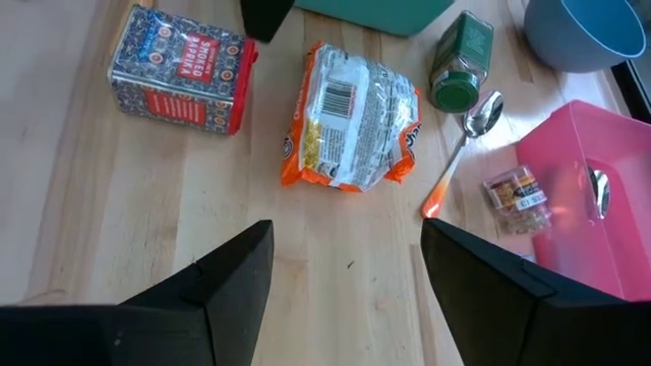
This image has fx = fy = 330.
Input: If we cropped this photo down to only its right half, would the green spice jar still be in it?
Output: yes
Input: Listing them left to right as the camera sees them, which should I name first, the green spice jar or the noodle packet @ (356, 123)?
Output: the noodle packet
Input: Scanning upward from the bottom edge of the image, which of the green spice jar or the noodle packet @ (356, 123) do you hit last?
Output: the green spice jar
